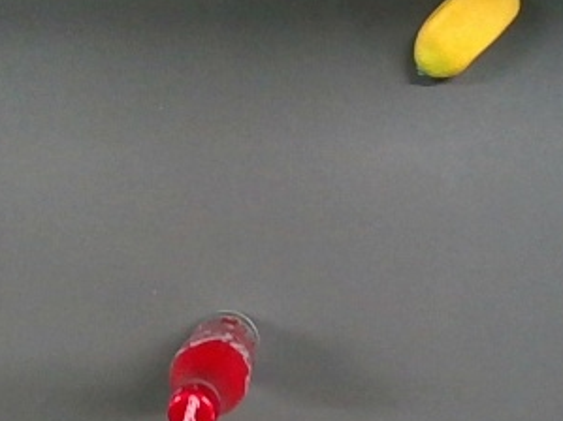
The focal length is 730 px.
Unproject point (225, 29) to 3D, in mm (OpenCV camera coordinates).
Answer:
(-43, -136, 567)

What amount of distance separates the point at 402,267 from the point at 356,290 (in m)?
0.039

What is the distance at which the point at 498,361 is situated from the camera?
1.873 ft

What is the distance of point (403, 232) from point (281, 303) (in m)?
0.111

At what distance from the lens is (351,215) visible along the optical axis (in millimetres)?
569

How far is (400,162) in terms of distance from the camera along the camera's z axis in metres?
0.569

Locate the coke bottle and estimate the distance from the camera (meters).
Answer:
(211,374), 0.425 meters

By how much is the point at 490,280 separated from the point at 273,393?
0.634ft

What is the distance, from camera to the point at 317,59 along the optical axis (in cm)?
56.8

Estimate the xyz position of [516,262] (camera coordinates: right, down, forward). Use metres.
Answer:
(0.184, 0.042, 0.570)

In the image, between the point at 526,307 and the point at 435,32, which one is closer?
the point at 435,32

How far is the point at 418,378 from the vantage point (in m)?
0.571

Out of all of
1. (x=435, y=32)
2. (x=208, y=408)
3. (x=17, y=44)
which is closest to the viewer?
(x=208, y=408)

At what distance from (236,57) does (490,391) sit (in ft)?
1.083

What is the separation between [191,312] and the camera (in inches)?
22.43

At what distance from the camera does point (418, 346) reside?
1.872 feet

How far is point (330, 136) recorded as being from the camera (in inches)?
22.39

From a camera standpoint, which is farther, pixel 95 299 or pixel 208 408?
pixel 95 299
